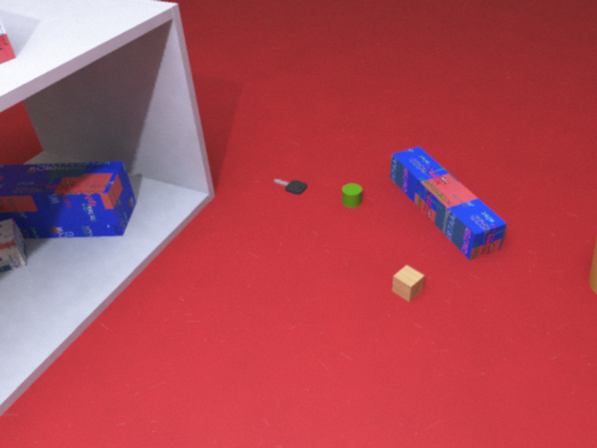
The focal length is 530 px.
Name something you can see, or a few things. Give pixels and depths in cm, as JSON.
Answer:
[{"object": "box", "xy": [46, 198], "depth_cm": 63.2}, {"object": "cube", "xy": [408, 283], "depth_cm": 56.3}]

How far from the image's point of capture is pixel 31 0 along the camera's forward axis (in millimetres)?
610

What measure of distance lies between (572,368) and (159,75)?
549 mm

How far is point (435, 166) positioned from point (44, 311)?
500mm

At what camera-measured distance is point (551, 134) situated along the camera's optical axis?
0.822 metres

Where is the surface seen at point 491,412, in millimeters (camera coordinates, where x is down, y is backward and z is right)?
(169, -468, 173)

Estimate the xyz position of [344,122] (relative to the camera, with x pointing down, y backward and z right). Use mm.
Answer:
(-171, -885, 77)

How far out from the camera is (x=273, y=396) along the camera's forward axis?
49.4 centimetres

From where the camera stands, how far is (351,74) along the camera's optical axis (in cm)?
102.9

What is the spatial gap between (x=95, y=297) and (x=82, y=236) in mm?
113

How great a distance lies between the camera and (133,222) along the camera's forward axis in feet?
2.258

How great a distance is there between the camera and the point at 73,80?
70.9 centimetres

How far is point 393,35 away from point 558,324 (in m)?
0.829

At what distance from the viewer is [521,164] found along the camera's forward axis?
76.4cm

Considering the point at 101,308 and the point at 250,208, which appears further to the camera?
the point at 250,208

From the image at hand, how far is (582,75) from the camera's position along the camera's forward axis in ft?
3.210
